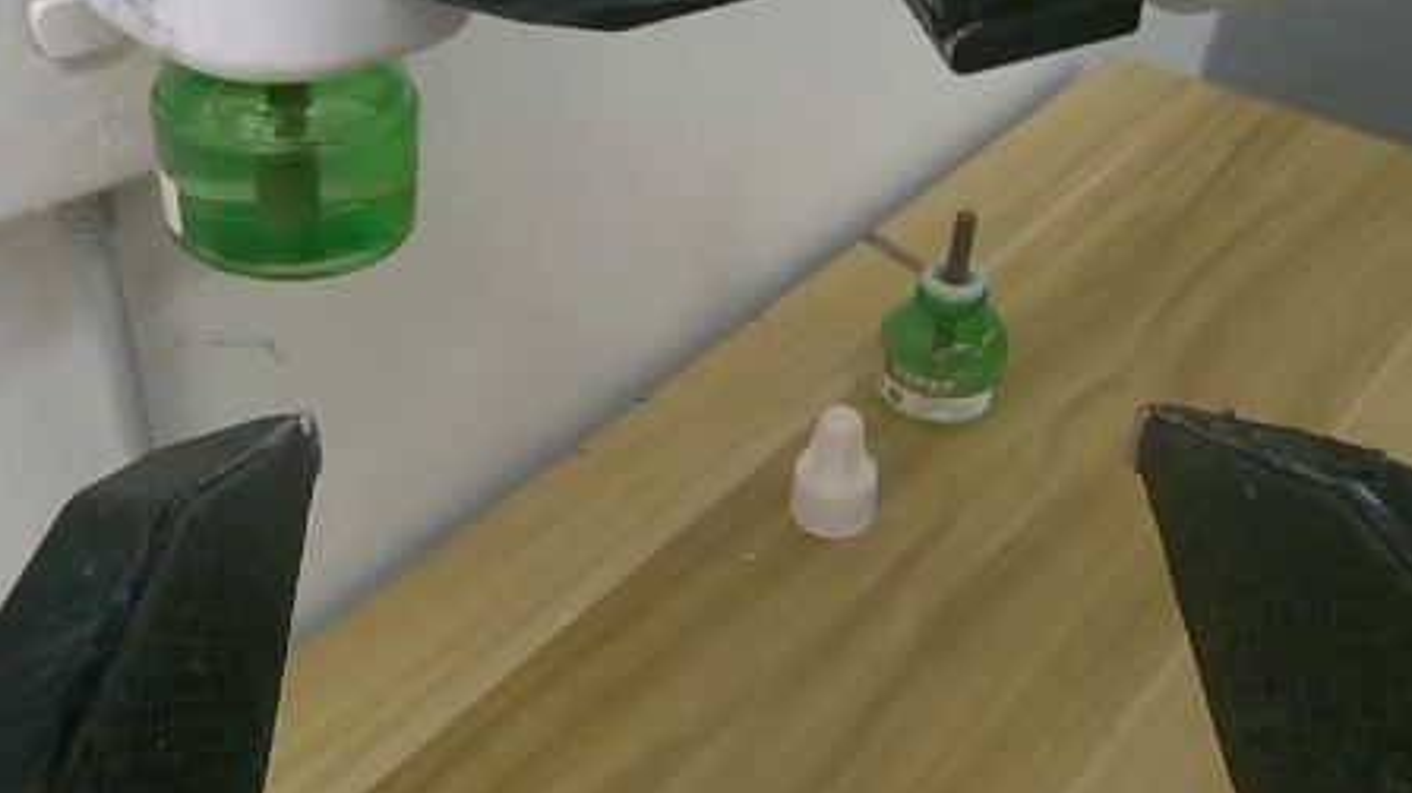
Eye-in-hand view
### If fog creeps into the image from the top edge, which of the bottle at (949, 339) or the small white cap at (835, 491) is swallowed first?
The bottle

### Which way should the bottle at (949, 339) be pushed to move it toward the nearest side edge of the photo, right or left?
Right

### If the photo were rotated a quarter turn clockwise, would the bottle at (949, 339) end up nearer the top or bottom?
Bottom

